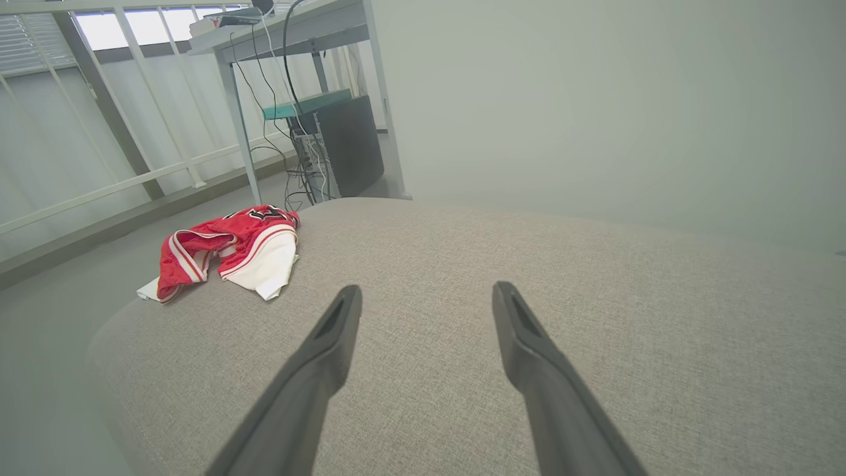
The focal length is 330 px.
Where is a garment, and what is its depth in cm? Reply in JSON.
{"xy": [251, 237], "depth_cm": 45.7}
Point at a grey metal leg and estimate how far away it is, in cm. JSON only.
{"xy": [227, 71], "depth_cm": 130.0}
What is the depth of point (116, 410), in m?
0.32
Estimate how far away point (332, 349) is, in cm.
8.3
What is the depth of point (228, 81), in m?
1.32
